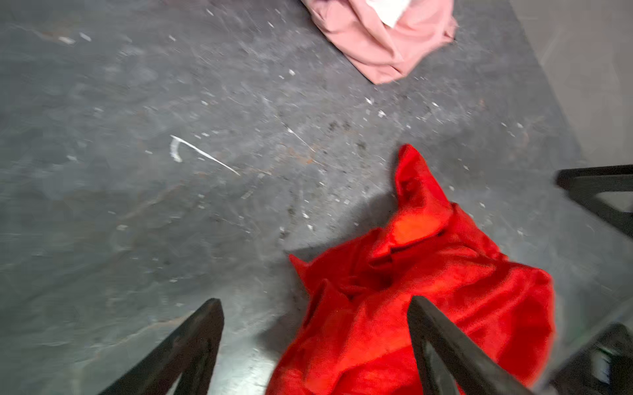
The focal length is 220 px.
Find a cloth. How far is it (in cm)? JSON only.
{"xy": [445, 273], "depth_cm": 18.6}
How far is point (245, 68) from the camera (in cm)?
26.1
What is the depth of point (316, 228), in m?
0.236
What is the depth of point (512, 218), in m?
0.344
